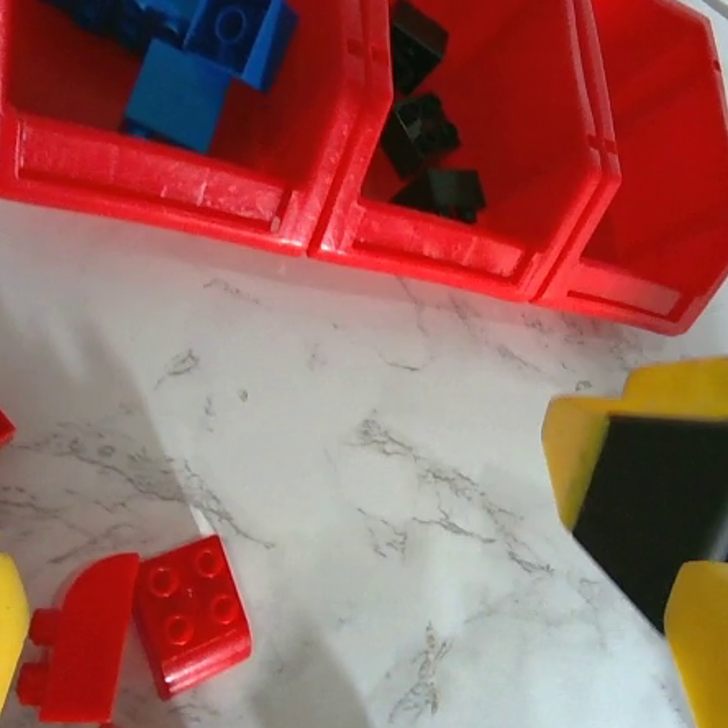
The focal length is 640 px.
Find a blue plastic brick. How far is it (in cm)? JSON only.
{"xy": [179, 94], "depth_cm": 23.8}
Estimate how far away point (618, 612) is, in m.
0.332
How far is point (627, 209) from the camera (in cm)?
39.7
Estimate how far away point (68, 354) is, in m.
0.230
